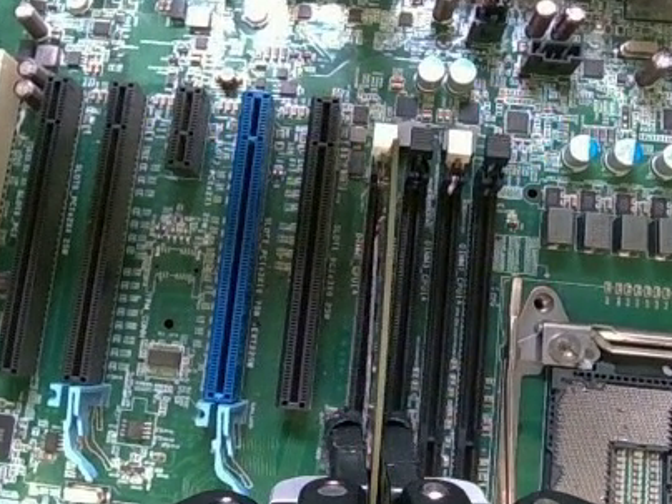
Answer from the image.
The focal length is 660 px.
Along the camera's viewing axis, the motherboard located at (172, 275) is 19 cm out.
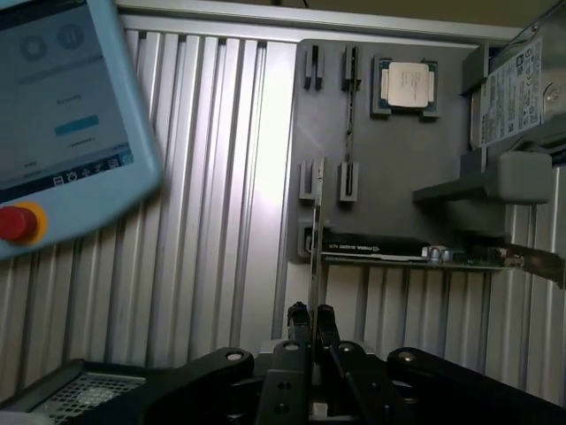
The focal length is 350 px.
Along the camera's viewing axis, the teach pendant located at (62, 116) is 30 cm out.
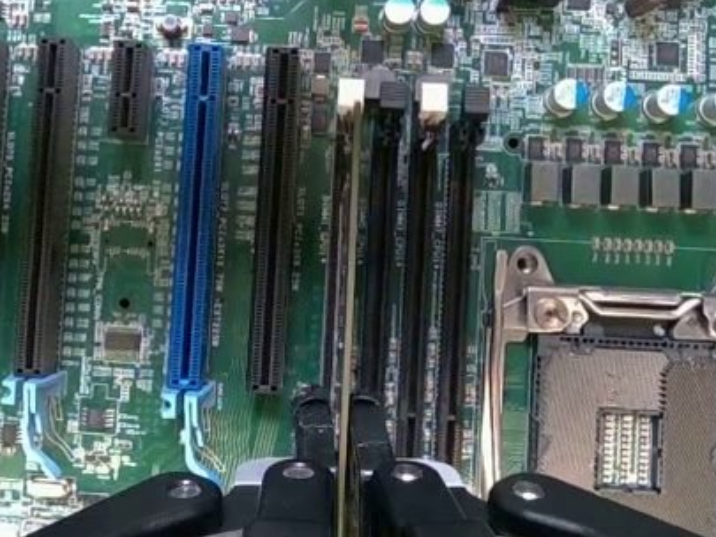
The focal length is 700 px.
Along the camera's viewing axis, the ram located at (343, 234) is 19 cm out.
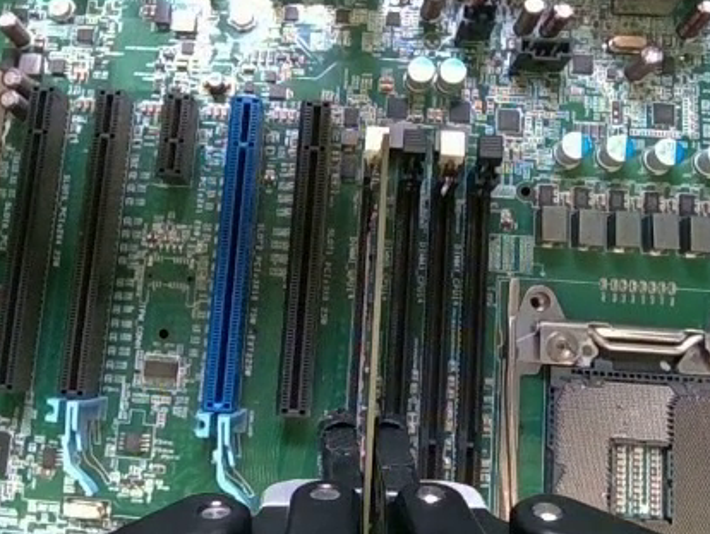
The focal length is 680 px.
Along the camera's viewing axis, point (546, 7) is 21 cm out.
